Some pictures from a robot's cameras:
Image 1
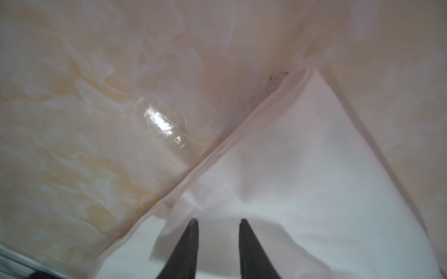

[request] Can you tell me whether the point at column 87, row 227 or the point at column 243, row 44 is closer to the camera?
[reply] The point at column 243, row 44 is closer to the camera.
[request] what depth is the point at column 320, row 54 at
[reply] I'd estimate 3.0 inches.
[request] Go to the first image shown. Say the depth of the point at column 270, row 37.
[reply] 2.9 inches.
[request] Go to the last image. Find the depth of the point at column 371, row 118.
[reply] Its depth is about 3.6 inches.
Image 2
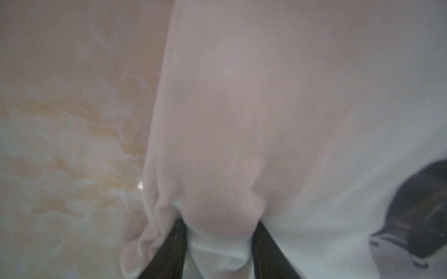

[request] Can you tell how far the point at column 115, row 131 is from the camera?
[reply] Its depth is about 3.1 inches.
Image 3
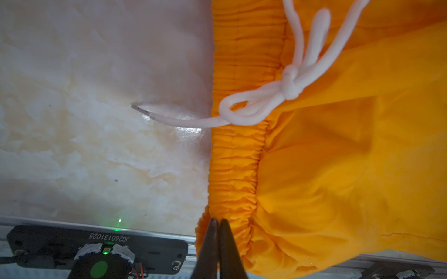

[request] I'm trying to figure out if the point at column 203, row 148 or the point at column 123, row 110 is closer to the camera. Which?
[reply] The point at column 123, row 110, I think.
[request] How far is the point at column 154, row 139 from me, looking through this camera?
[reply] 5.6 inches, roughly.
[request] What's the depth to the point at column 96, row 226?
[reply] Somewhere near 7.4 inches.
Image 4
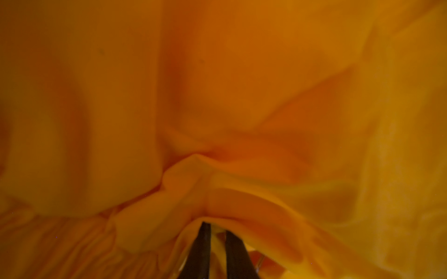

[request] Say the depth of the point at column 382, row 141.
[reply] Its depth is about 2.8 inches.
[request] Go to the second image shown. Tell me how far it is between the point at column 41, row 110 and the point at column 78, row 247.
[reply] Close to 3.3 inches.
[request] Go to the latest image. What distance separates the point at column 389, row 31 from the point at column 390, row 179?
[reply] Approximately 2.5 inches.
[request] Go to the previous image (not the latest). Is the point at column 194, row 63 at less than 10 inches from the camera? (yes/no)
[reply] yes
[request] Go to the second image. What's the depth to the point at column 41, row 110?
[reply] Depth: 2.9 inches.
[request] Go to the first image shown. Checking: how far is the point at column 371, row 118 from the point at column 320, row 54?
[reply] Just about 2.0 inches.
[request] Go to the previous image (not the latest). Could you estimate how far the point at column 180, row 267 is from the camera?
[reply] About 9.4 inches from the camera.
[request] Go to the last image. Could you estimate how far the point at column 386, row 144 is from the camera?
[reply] It's about 2.9 inches away.
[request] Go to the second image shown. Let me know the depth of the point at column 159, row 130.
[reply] Around 3.0 inches.
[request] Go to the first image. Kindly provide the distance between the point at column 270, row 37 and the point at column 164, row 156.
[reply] 3.4 inches or so.
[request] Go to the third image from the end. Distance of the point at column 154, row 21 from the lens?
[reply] 2.6 inches or so.
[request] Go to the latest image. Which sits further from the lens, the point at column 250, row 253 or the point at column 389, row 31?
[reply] The point at column 250, row 253 is further away.
